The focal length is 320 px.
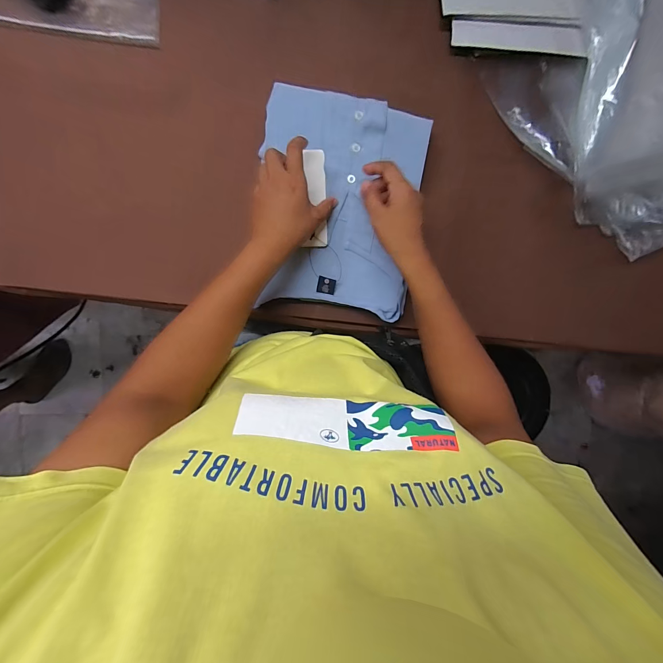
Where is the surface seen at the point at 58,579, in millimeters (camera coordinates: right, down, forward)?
(-109, 99, 128)

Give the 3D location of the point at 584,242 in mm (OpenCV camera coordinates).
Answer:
(395, -140, 498)

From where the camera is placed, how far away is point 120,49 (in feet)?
1.310

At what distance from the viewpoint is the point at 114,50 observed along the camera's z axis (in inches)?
15.65

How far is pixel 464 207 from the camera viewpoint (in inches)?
17.56

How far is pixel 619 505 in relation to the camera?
1.659m

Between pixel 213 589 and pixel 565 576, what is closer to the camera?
pixel 213 589

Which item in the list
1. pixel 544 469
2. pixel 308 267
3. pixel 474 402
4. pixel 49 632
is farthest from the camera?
pixel 308 267

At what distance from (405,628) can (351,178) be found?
0.442 meters

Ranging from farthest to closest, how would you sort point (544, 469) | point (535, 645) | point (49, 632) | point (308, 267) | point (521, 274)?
point (521, 274)
point (308, 267)
point (544, 469)
point (535, 645)
point (49, 632)

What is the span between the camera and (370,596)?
5.54 inches

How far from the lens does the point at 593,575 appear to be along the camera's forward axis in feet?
0.548

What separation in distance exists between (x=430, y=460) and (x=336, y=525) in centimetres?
7.8

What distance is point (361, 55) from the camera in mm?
447

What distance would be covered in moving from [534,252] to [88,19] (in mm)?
682

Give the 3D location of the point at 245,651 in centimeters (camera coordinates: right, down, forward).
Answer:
(-3.2, 11.7, 11.7)

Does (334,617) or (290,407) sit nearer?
(334,617)

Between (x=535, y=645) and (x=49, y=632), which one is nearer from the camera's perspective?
(x=49, y=632)

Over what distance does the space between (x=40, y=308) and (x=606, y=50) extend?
968mm

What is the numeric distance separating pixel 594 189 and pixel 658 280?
185mm

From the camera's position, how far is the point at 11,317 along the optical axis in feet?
1.658

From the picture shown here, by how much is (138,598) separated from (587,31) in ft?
2.466

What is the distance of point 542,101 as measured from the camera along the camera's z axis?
473 millimetres
